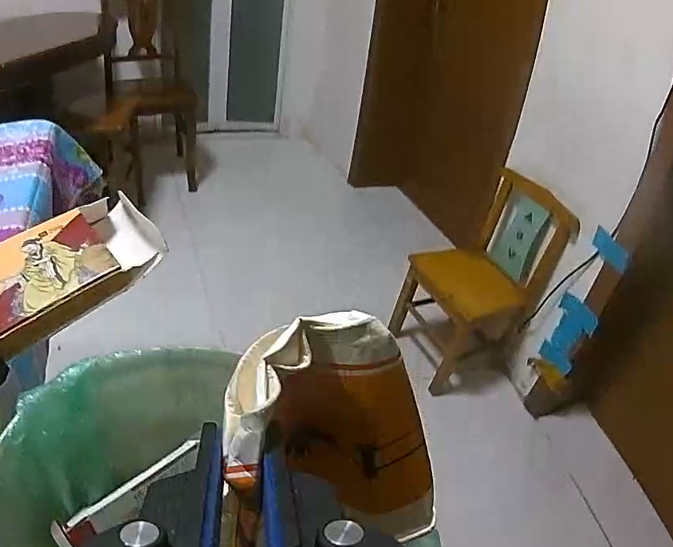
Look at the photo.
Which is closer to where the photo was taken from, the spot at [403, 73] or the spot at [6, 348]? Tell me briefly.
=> The spot at [6, 348] sits closer.
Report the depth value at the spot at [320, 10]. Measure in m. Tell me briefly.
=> Somewhere near 2.25 meters.
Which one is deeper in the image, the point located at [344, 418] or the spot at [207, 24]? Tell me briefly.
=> The spot at [207, 24] is further away.
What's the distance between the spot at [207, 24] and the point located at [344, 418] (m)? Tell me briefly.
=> I get 2.49 meters.
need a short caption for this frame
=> A gripper holds a crumpled piece of packaging over a green-lined bin in a tiled room.
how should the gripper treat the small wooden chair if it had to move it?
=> Grip the backrest frame and lift, don't drag.
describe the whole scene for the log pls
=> An indoor room with a pale tiled floor, brown doors and wooden furniture, including a small chair by the wall and a dark table at the back. In the foreground, a gripper holds a crumpled orange and cream item over a bin with a green plastic liner. An open box with a printed figure on it sticks in from the left.
